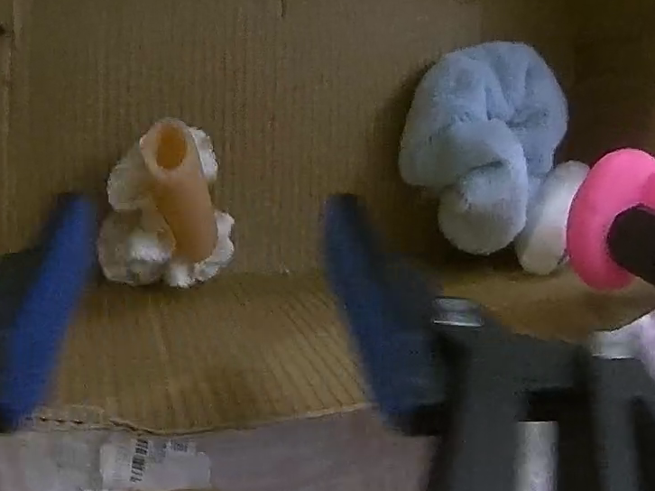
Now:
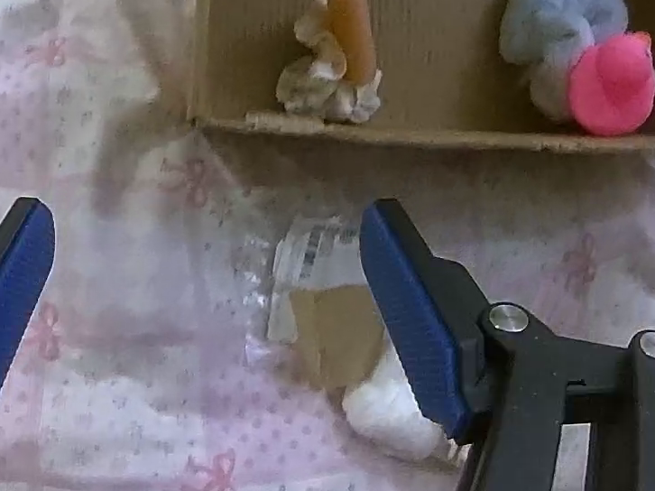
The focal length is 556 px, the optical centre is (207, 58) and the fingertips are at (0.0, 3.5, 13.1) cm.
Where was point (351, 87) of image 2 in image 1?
[186, 261]
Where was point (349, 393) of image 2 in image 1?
out of view
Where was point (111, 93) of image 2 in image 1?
out of view
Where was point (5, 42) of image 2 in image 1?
out of view
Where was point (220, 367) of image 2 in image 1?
out of view
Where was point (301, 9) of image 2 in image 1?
[127, 138]
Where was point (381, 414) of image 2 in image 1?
out of view
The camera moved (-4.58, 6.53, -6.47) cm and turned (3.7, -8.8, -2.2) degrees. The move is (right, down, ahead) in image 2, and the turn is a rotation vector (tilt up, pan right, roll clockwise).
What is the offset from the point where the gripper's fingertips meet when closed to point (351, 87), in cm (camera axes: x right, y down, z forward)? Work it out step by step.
Same point in image 1: (186, 261)
Lens distortion: small
Without the rotation = (186, 261) rotated by (-3.7, 8.8, 2.2) degrees = (264, 305)
Parallax in y = 305 − 87 = 218 px
Pixels from centre = 305 − 58 = 247 px
Depth = (focal length × move down − pixels from centre × move ahead) ÷ parallax = (556 × 6.53 − 247 × (-6.47)) ÷ 218 = (3630.68 − (-1598.09)) ÷ 218 = 5228.77 ÷ 218 = 24.0 cm
Right of the camera ≈ 6.4 cm
Down from the camera ≈ 1.3 cm
Offset = (right, down, depth) − fingertips = (6.4, 1.3, 24.0) − (0.0, 3.5, 13.1) = (6.4, -2.2, 10.9) cm
If I closed now, would that point be between the fingertips? no
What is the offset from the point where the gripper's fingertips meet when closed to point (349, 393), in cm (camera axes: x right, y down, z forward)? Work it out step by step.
Same point in image 1: out of view, so can't triangulate
Depth ≈ 18.2 cm
Right of the camera ≈ 5.5 cm
Down from the camera ≈ 13.0 cm
Offset = (right, down, depth) − fingertips = (5.5, 13.0, 18.2) − (0.0, 3.5, 13.1) = (5.5, 9.5, 5.1) cm
If I closed now, would that point be between the fingertips? no
